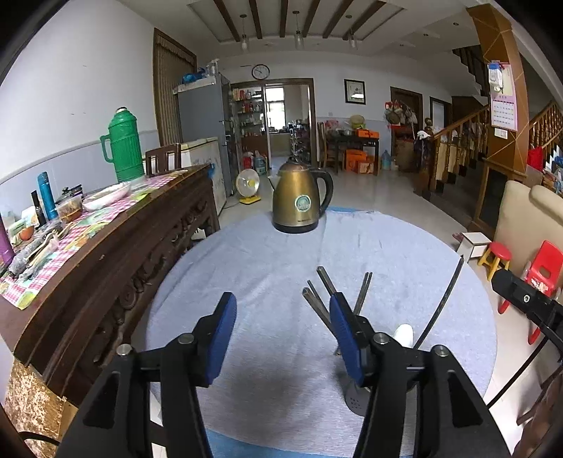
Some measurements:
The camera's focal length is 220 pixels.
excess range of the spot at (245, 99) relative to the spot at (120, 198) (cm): 328
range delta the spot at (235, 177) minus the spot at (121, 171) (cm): 254
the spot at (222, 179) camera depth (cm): 260
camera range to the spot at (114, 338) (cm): 31
